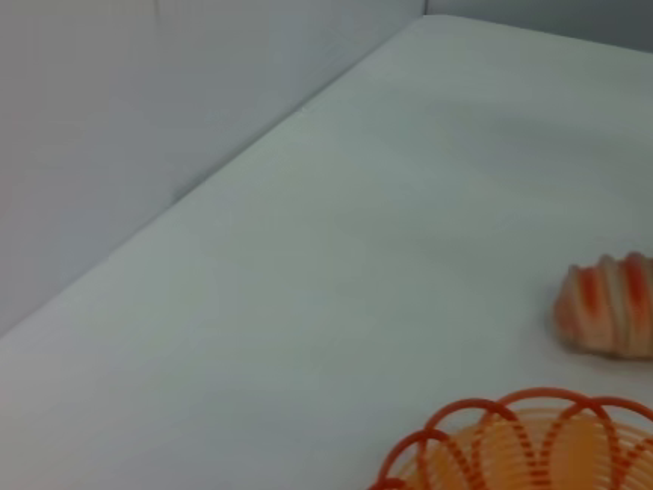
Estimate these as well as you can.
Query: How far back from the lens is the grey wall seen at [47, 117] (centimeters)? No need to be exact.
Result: 47 cm
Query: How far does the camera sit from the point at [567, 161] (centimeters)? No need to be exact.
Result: 67 cm
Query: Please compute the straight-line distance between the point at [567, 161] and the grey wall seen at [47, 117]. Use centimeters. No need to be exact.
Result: 37 cm
